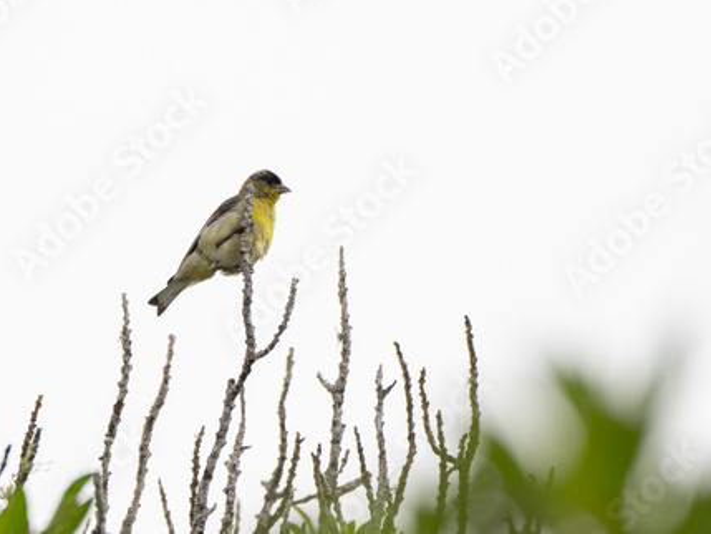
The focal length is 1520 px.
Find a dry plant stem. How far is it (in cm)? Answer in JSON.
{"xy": [382, 448], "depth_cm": 93.8}
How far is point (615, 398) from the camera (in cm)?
75.1
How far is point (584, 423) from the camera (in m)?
0.76
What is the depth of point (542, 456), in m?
0.76
